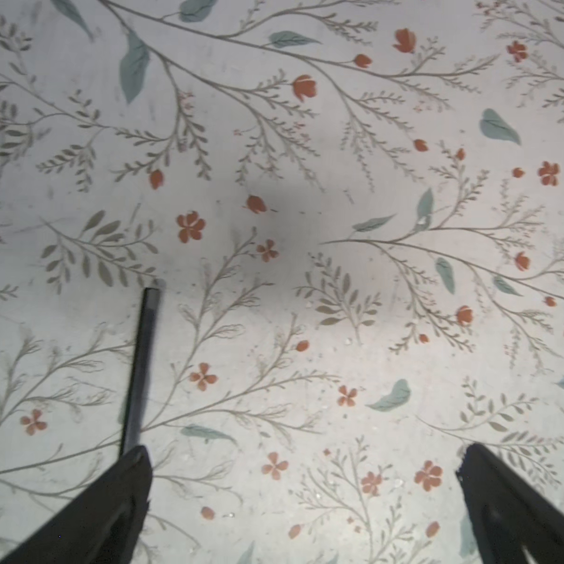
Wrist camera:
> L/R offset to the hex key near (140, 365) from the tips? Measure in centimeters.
8.8 cm left
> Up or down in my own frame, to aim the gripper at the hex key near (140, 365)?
down
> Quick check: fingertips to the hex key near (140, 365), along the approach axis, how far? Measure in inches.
2.9 in
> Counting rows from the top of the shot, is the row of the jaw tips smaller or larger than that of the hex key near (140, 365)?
larger
